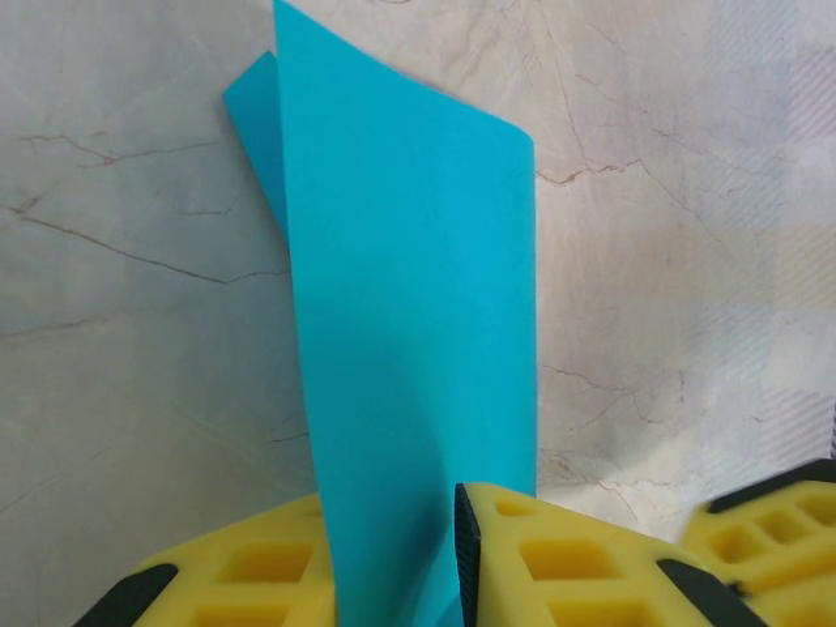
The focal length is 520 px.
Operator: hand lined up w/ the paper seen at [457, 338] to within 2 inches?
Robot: yes
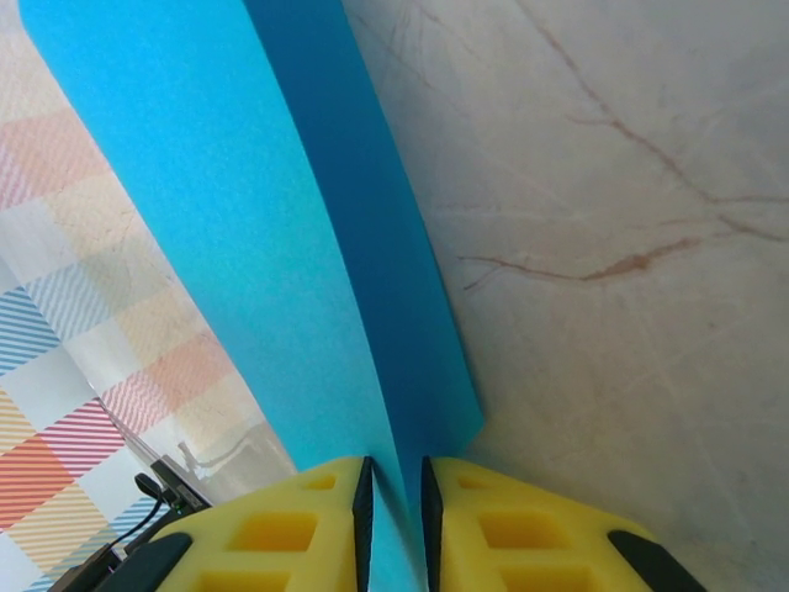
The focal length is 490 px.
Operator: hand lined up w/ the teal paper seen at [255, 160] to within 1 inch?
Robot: no
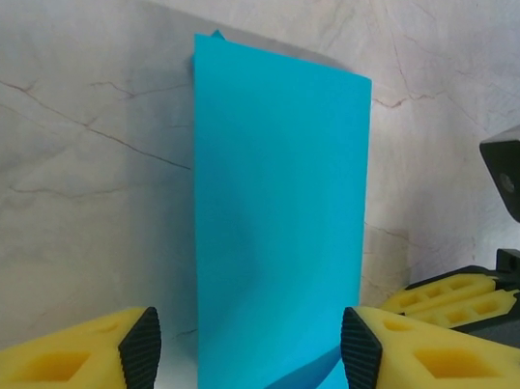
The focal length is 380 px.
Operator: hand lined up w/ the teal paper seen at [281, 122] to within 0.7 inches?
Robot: no
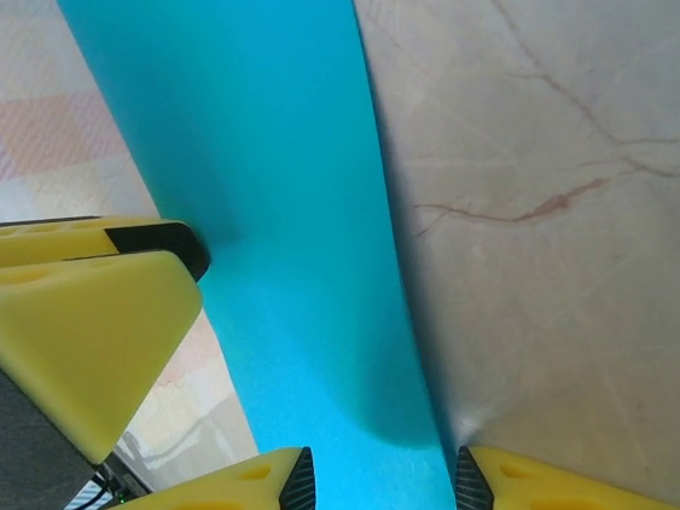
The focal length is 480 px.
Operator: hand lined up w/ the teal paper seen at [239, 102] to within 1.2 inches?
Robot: no
